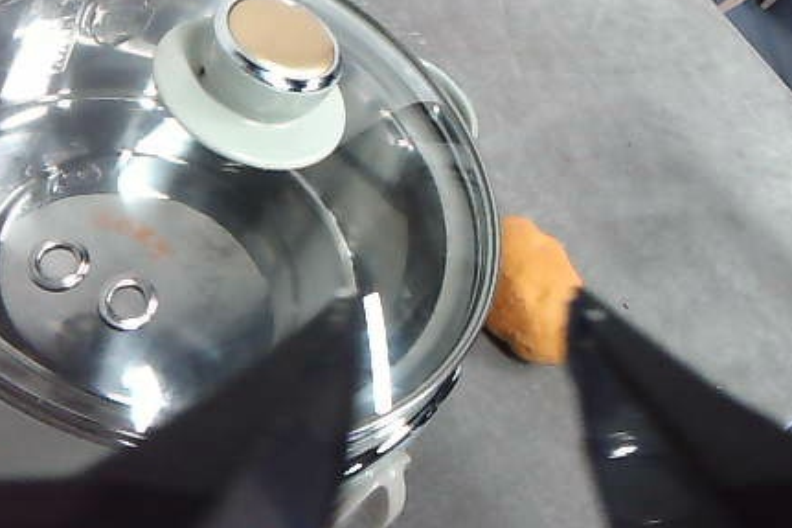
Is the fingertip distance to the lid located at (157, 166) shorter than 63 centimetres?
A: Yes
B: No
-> A
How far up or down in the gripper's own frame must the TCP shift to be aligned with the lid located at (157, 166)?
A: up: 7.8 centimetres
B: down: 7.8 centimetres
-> B
